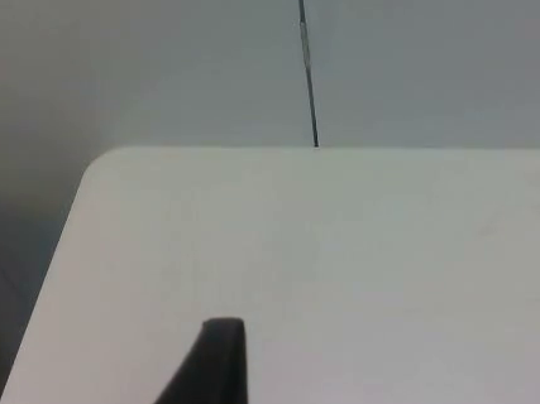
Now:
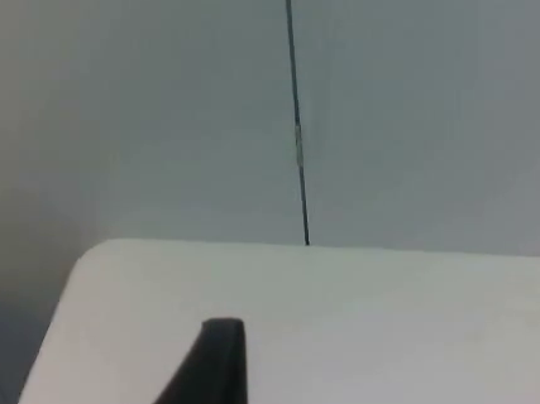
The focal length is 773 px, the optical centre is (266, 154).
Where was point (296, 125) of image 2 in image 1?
[301, 23]
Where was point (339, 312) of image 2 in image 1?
[350, 212]
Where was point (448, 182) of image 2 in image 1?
[460, 76]
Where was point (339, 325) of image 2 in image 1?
[351, 224]
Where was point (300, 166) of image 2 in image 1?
[307, 65]
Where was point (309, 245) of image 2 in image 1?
[318, 147]
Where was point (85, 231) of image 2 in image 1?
[92, 141]
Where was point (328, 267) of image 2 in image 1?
[338, 168]
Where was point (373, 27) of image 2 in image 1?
out of view
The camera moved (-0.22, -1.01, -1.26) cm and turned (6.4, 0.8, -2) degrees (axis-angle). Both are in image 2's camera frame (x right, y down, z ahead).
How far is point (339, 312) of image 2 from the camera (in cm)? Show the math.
Same point in image 1: (350, 212)
Lens distortion: small
Corrected for the turn = (350, 212) rotated by (-6.4, -0.8, 2) degrees = (337, 303)
Disparity in y = 303 - 312 = -9 px, too small to triangulate
Depth by eye ≈ 67.3 cm
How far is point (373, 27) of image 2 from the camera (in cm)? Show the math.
Same point in image 1: out of view, so can't triangulate
Depth by eye ≈ 54.4 cm
